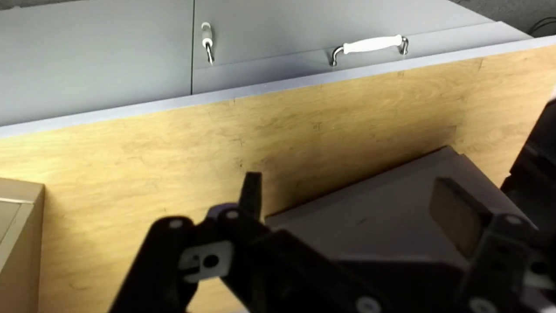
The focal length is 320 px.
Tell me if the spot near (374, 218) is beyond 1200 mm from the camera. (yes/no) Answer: no
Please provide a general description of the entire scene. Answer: The view looks down past a dark gripper at a light wood-grain surface. Grey panels with white and silver handles run along the top, and a grey box-like object lies at the lower right. Part of a brown box-like object is visible at the left edge.
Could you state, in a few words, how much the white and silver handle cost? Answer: The photo cannot show that.
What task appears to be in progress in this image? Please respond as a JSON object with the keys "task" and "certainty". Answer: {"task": "unclear; a gripper is positioned over a wooden surface near a grey box-like object", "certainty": "low"}
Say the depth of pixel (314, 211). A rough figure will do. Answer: ~537 mm
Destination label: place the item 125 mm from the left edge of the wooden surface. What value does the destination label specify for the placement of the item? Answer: The label specifies 125 mm.
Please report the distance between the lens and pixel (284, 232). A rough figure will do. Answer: ~102 mm
